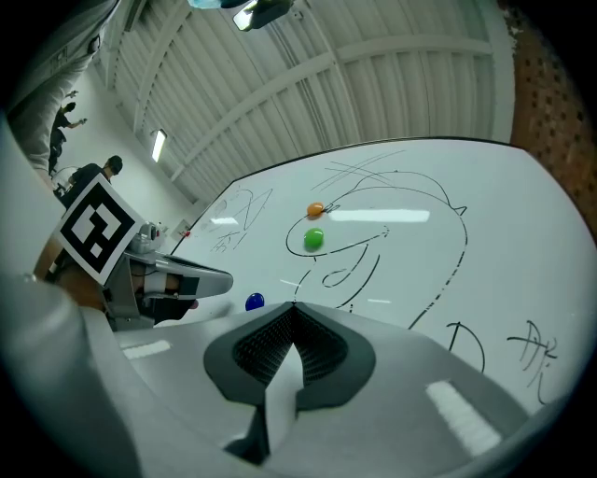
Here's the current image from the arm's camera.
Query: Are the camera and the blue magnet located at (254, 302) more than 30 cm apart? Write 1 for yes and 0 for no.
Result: 0
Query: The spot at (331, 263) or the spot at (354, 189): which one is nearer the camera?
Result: The spot at (331, 263).
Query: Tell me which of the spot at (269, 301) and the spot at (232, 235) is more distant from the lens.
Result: The spot at (232, 235).
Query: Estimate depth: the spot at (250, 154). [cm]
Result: 185.0 cm.
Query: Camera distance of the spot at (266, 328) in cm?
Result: 7.2 cm.
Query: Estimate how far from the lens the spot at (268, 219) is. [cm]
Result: 29.4 cm.
